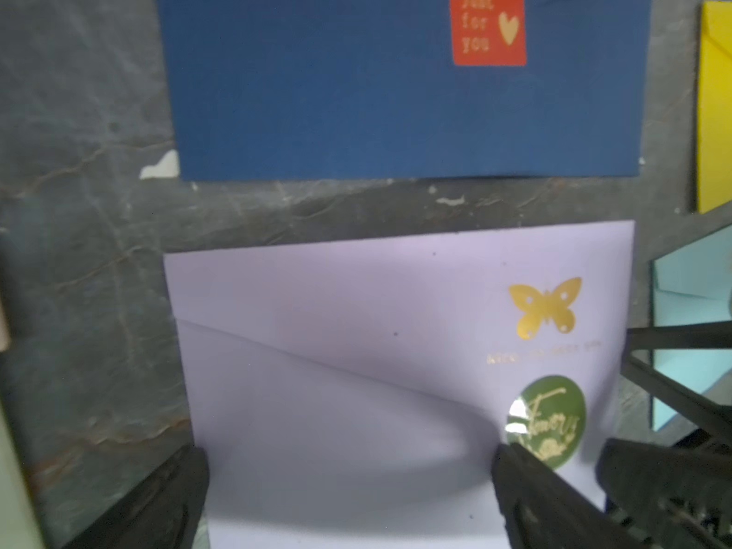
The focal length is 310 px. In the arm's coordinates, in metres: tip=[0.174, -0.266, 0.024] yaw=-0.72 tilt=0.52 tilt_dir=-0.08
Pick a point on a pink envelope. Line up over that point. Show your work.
Pink envelope: pixel (365, 352)
Going straight down, the gripper lands at: (331, 427)
Offset right in the picture ≈ 0.013 m
Offset up in the picture ≈ 0.023 m
Picture right, in the arm's axes = (cos(yaw), sin(yaw)) = (cos(-0.72), sin(-0.72)) = (0.752, -0.659)
Picture up, in the arm's axes = (-sin(yaw), cos(yaw)) = (0.659, 0.752)
Move = offset right × picture right + offset up × picture up = 0.013 × (0.752, -0.659) + 0.023 × (0.659, 0.752) = (0.025, 0.009) m
Target = tip + move = (0.174, -0.266) + (0.025, 0.009) = (0.199, -0.257) m
Distance to move = √(0.025² + 0.009²) = 0.027 m
Lined up already (within 0.02 m)? 0.027 ≥ 0.02, so no
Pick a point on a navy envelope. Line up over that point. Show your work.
Navy envelope: pixel (312, 89)
Going straight down, the gripper lands at: (331, 427)
Offset right in the picture ≈ -0.002 m
Offset up in the picture ≈ 0.103 m
Picture right, in the arm's axes = (cos(yaw), sin(yaw)) = (cos(-0.72), sin(-0.72)) = (0.752, -0.659)
Picture up, in the arm's axes = (-sin(yaw), cos(yaw)) = (0.659, 0.752)
Move = offset right × picture right + offset up × picture up = -0.002 × (0.752, -0.659) + 0.103 × (0.659, 0.752) = (0.066, 0.079) m
Target = tip + move = (0.174, -0.266) + (0.066, 0.079) = (0.240, -0.187) m
Distance to move = √(0.066² + 0.079²) = 0.103 m
Lined up already (within 0.02 m)? 0.103 ≥ 0.02, so no
